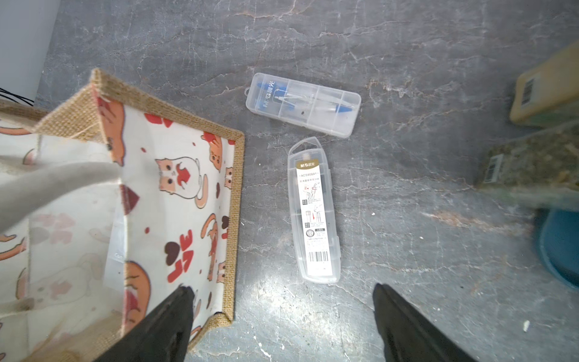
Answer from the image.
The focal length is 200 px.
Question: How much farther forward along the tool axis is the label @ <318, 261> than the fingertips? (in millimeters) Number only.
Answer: 88

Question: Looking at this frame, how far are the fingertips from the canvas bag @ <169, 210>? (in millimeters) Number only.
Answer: 112

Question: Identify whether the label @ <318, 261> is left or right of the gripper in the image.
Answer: right

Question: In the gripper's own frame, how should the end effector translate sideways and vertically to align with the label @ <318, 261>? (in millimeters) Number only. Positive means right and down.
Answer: (34, 73)

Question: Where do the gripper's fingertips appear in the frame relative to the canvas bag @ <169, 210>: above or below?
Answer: below

